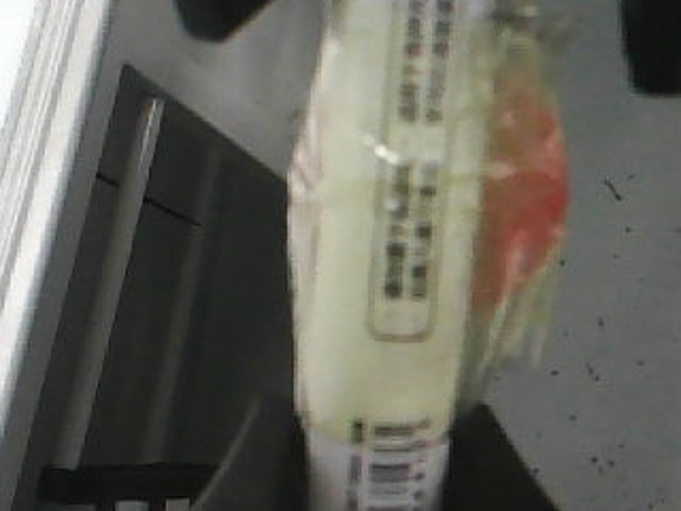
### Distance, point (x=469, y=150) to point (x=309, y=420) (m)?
About 0.029 m apart.

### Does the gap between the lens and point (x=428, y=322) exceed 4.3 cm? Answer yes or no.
Yes

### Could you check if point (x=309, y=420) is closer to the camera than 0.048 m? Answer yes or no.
No

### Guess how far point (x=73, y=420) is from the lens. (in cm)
Depth: 39.9 cm.

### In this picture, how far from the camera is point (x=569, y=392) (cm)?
Its depth is about 103.7 cm.

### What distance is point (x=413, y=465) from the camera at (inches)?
3.9 in, roughly.

